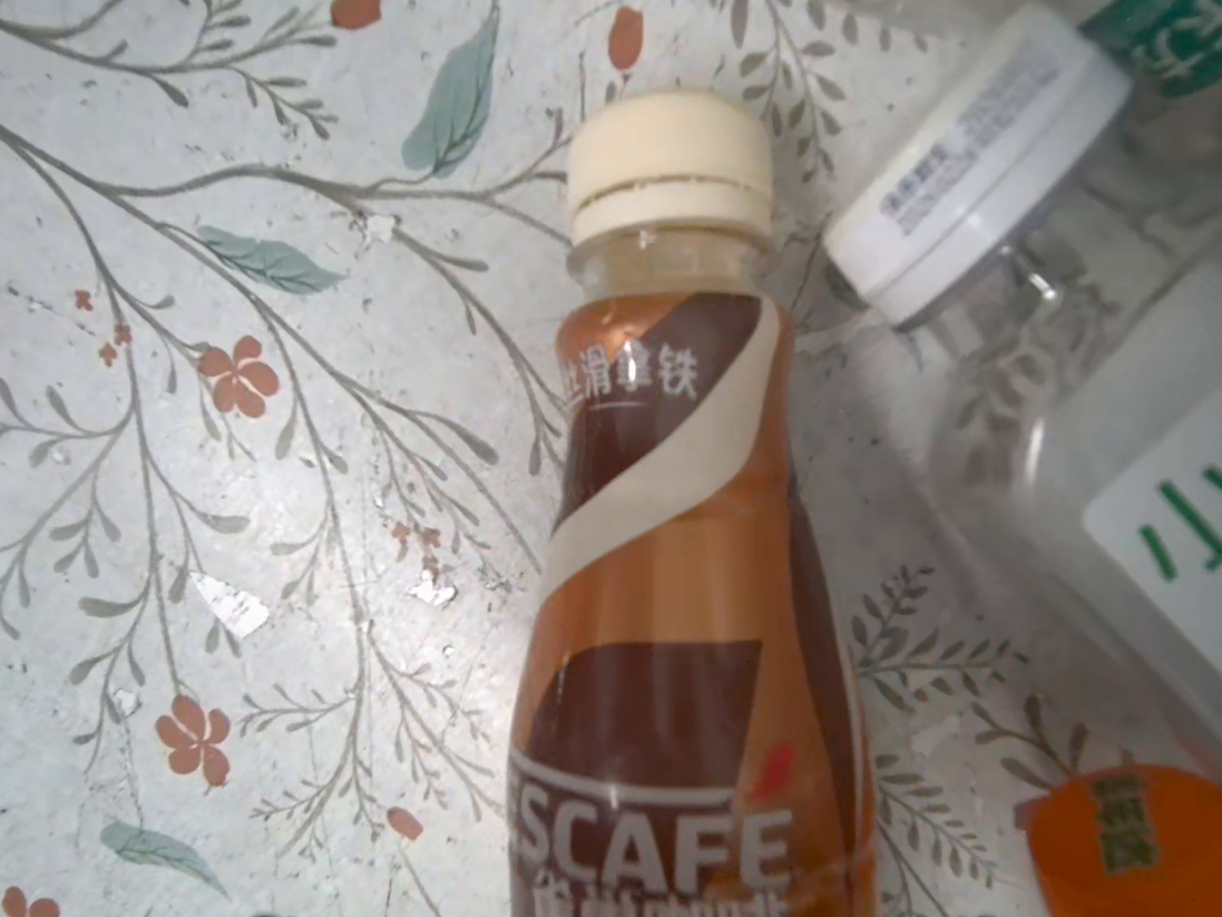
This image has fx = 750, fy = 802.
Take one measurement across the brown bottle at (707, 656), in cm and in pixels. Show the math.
Actual size: about 4.4 cm
Opposite edges: (527, 663), (838, 651)
Size in the image = sqrt((838 - 527)^2 + (663 - 651)^2) = 311 px
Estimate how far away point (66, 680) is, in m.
0.163
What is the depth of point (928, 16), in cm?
12.6
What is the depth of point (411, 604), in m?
0.153
